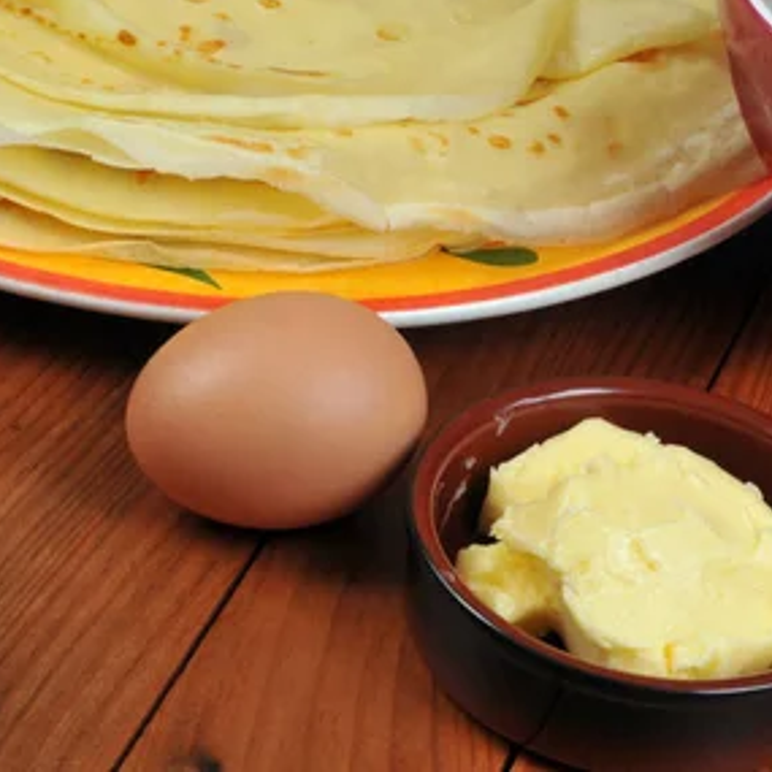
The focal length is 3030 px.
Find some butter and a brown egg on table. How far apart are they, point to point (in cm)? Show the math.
Butter: pixel (648, 559), depth ~ 54.0 cm
Brown egg on table: pixel (277, 410), depth ~ 56.3 cm
Difference in the image plane ~ 7.1 cm
Depth difference = 56.3 - 54.0 = 2.3 cm
Total distance = sqrt(difference in the image plane**2 + depth difference**2) = sqrt(7.1**2 + 2.3**2) = 7.5 cm
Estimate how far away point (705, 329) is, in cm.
66.0
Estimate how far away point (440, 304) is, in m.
0.621
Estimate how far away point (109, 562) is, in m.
0.588
